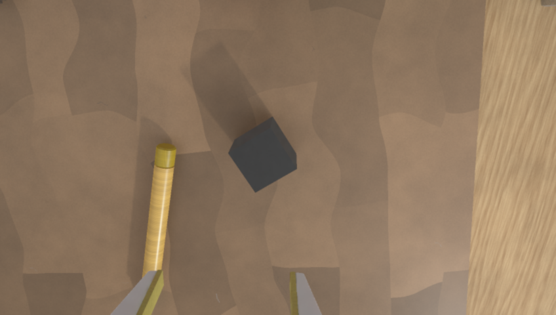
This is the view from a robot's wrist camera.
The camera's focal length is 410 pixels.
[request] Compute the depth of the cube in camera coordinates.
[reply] about 24.5 cm
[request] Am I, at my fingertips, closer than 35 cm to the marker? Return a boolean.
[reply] true
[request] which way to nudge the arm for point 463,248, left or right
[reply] right
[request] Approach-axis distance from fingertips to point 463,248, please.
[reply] about 15.7 cm
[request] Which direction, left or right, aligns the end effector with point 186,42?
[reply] left
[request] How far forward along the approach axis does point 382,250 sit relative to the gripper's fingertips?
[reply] about 16.0 cm
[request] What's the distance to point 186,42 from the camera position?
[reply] about 25.5 cm
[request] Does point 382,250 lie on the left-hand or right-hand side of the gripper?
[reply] right
